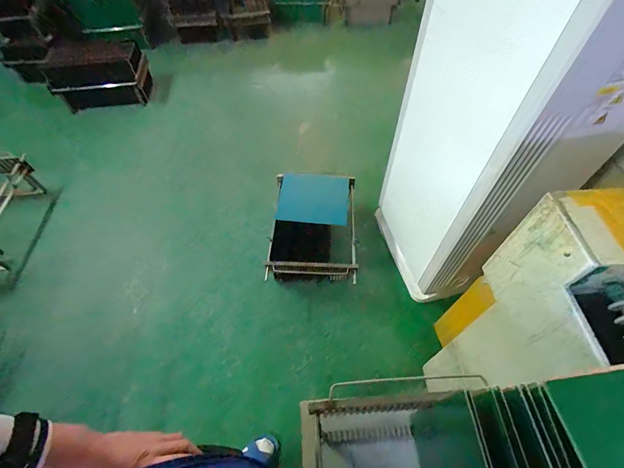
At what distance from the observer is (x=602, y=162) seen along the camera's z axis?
3.008 ft

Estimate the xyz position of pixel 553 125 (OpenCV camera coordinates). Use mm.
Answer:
(562, -252, 746)

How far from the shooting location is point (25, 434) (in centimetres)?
39.6

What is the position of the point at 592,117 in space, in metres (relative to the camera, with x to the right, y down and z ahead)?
(0.655, -0.272, 0.750)

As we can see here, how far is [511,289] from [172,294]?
1.53 metres

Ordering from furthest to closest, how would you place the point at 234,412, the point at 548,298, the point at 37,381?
the point at 37,381 → the point at 234,412 → the point at 548,298

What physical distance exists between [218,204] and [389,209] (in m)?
1.06

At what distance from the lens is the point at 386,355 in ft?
5.37

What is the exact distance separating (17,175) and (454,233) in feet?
7.33

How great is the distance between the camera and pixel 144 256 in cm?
172.4

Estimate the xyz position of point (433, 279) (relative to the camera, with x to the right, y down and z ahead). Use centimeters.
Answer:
(52.6, 19.6, 139.2)

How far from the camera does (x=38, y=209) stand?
2185 mm

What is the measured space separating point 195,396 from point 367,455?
0.90m

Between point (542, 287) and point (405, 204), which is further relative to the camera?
point (405, 204)

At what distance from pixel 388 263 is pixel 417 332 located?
1.221 feet

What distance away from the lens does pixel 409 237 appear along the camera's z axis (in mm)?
1621

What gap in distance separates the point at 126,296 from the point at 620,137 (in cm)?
203.2

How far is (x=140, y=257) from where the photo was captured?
5.578 feet

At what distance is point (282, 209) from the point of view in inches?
64.15

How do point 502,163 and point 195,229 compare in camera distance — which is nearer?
point 502,163

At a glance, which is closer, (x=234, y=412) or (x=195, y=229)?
(x=234, y=412)

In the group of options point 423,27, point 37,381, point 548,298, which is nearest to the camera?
point 548,298

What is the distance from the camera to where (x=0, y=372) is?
1593 millimetres
